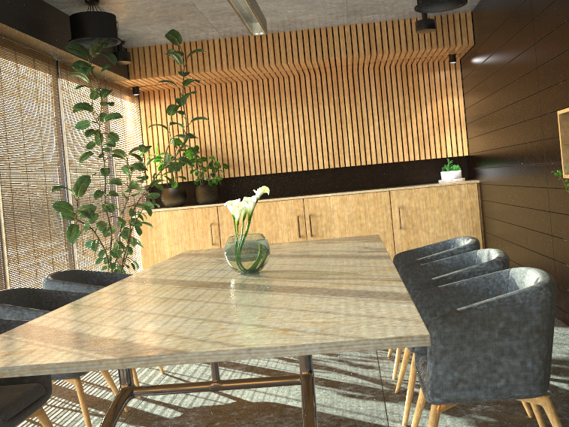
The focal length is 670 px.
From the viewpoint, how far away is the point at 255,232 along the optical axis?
953 centimetres

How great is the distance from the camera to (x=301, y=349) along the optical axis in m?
2.29

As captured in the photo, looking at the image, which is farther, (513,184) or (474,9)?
(474,9)

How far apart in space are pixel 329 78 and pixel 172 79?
2.33 meters

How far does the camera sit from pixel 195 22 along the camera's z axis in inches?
312

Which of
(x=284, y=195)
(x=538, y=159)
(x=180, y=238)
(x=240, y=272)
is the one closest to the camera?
(x=240, y=272)

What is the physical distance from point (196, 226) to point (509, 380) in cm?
702

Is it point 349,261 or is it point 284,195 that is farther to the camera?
point 284,195

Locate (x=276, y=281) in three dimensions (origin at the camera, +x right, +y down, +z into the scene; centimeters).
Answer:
(-4, 38, 380)

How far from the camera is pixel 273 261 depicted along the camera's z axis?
481 cm

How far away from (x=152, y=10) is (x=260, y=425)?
4869 millimetres

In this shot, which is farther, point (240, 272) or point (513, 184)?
point (513, 184)

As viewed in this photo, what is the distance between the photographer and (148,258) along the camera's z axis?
9698 millimetres

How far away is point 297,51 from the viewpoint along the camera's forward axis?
8799 millimetres

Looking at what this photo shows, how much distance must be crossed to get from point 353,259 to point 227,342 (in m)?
2.14

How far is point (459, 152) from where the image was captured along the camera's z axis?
9776mm

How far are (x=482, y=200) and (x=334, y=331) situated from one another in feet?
23.5

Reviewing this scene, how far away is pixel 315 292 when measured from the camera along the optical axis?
332 centimetres

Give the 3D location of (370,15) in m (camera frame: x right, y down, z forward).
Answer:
(1.09, -2.51, 8.30)

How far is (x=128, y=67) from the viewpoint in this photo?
29.7 ft

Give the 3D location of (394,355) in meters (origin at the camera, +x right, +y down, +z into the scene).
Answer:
(0.90, 1.15, 5.46)

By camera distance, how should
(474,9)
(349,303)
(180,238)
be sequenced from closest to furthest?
1. (349,303)
2. (474,9)
3. (180,238)

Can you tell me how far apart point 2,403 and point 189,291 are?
1066mm
